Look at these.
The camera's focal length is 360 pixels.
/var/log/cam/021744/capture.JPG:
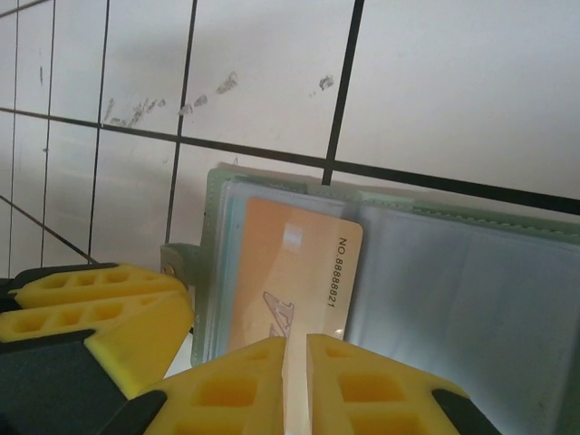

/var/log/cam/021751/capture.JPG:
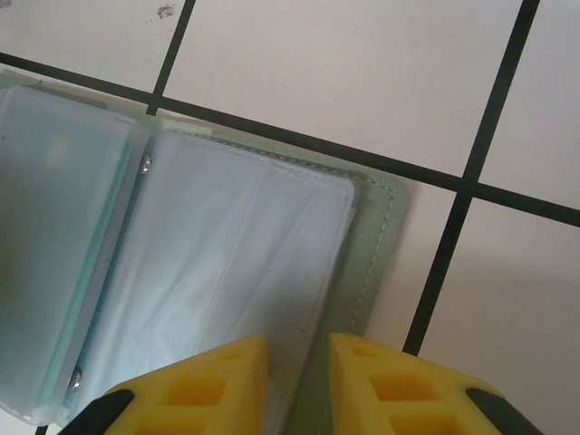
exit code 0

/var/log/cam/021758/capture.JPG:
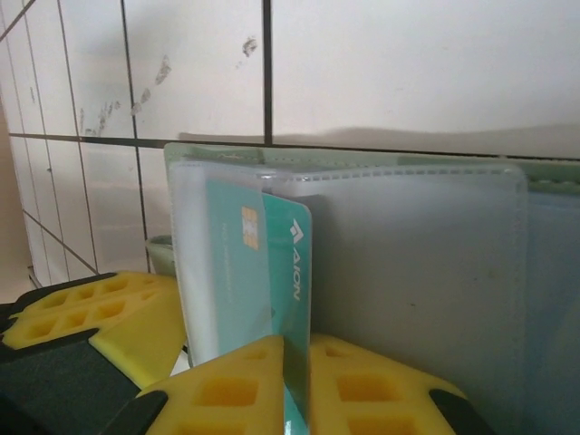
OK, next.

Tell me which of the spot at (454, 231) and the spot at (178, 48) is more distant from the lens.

spot at (178, 48)

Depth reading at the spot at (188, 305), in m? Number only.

0.134

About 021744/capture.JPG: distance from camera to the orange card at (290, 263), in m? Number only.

0.138

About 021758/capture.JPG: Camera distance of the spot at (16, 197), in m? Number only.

0.493

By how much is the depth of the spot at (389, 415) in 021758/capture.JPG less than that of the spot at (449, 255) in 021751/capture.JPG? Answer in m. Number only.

0.035

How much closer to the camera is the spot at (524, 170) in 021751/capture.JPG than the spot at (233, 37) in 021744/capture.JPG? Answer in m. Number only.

0.079

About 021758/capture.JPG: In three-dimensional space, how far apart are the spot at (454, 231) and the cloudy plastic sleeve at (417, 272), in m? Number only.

0.012

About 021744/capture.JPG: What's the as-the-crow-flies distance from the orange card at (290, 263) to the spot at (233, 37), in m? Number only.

0.110

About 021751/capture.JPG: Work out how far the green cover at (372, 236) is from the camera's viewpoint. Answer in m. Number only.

0.097

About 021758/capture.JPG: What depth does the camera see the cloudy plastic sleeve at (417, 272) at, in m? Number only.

0.075

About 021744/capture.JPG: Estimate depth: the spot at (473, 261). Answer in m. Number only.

0.102

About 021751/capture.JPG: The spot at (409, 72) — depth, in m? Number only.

0.098

